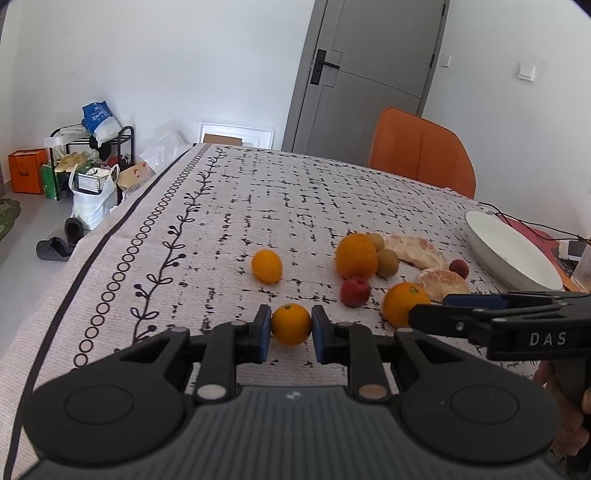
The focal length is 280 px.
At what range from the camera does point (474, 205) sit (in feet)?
1.728

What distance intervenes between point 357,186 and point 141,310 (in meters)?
0.361

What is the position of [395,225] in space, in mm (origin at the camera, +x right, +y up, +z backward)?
(129, 28, -333)

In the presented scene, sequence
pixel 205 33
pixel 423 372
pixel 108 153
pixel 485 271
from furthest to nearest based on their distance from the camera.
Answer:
pixel 108 153, pixel 205 33, pixel 485 271, pixel 423 372

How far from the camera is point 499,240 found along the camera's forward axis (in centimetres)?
37.0

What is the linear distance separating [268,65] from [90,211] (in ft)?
4.247

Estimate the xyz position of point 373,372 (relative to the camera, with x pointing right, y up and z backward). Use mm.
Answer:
(22, -34, -67)

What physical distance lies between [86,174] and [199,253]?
1.464 metres

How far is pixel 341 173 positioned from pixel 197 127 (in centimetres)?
135.5

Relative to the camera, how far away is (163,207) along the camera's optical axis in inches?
10.19

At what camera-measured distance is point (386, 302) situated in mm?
191

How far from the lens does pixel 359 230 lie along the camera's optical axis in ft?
0.979

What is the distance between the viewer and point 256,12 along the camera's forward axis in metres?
1.130

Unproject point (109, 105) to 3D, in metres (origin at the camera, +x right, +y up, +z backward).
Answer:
(-1.182, 0.915, -1.304)

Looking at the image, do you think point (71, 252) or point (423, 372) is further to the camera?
point (71, 252)

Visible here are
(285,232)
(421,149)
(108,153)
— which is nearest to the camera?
(285,232)

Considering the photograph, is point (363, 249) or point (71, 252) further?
point (71, 252)

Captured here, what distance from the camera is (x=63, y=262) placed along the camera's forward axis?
3.369 ft

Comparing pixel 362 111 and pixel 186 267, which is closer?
pixel 186 267

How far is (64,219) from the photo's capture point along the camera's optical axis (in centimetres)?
123.1

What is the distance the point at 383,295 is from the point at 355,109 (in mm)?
1592

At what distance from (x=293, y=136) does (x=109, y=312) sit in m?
1.607

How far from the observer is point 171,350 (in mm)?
76
